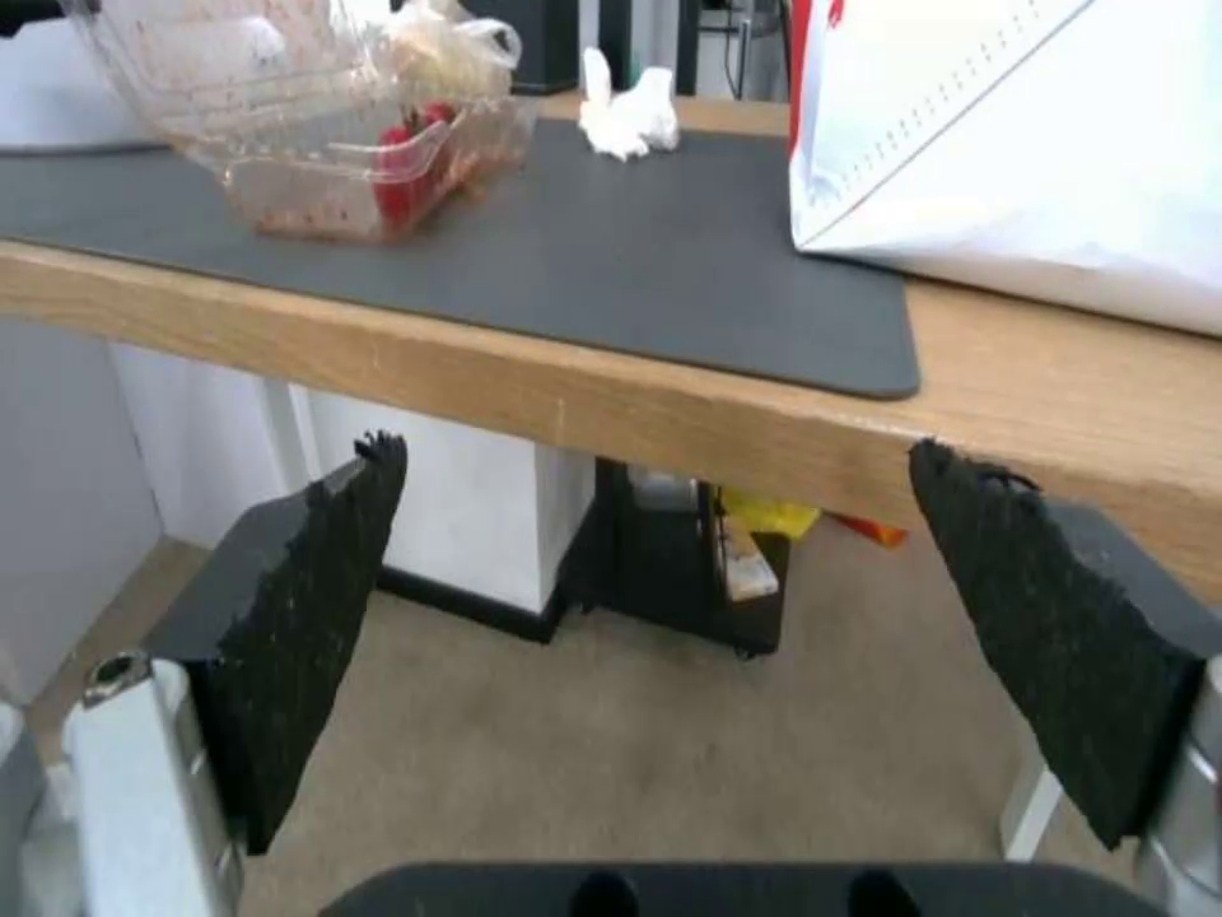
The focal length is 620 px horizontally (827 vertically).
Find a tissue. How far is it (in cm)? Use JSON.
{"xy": [625, 125], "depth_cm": 42.8}
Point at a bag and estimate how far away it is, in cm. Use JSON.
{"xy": [1025, 148], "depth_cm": 20.8}
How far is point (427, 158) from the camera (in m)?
0.261
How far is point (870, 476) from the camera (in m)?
0.173
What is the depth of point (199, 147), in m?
0.251
